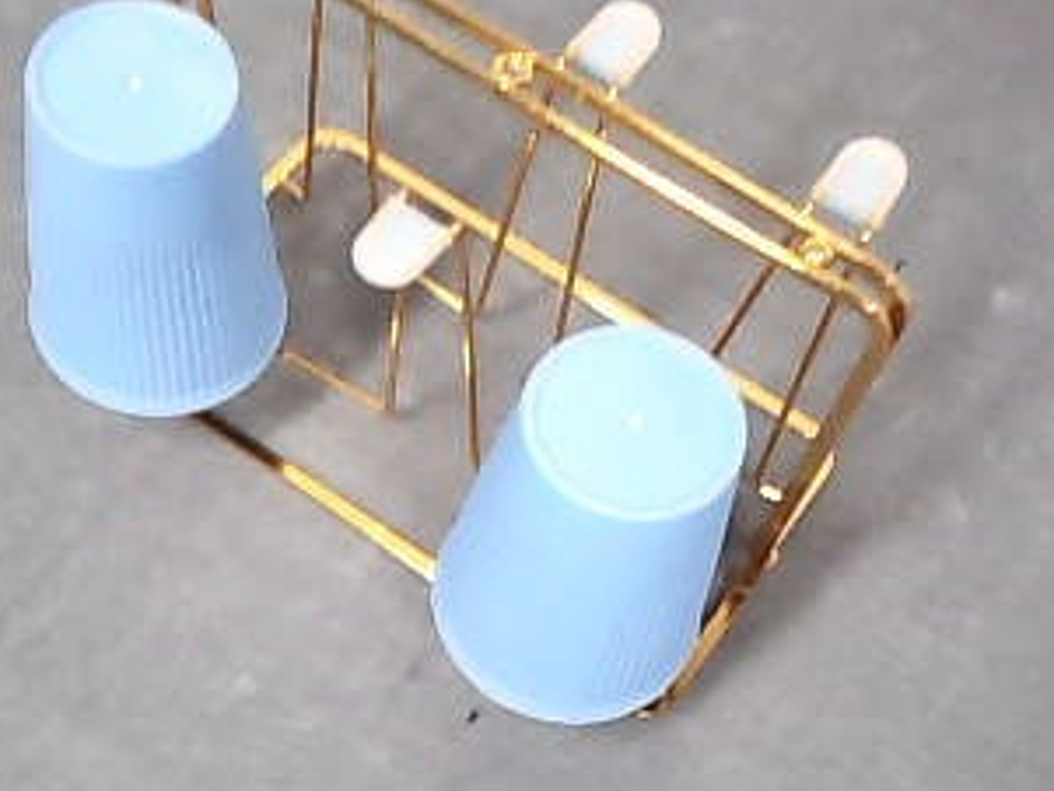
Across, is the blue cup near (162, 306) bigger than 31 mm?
yes

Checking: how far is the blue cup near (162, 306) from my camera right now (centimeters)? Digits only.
44.6

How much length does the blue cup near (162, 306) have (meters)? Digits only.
0.120

